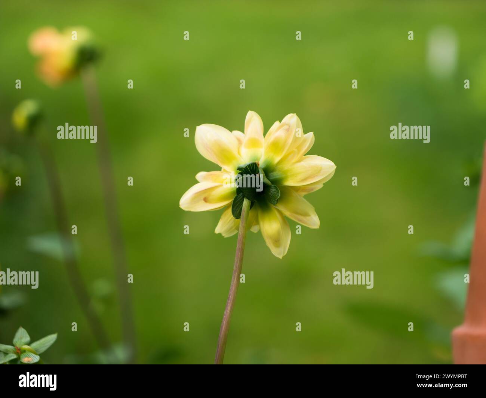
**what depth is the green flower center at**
0.467 m.

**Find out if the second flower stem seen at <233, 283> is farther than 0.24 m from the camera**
Yes.

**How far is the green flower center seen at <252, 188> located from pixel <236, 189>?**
0.010 m.

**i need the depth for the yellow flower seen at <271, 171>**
0.474 m.

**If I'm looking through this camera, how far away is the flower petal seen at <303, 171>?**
0.466 m.

